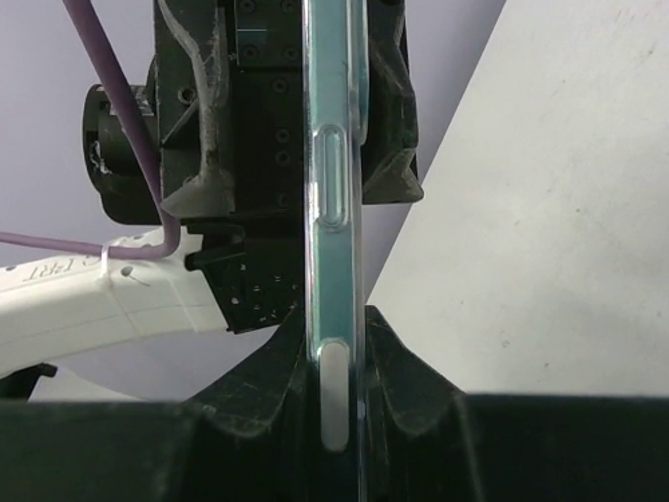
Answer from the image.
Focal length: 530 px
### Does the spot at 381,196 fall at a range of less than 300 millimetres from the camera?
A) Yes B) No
A

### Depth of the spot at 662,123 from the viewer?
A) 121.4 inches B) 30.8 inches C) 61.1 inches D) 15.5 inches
D

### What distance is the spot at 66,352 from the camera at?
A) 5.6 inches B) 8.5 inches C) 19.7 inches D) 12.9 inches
D

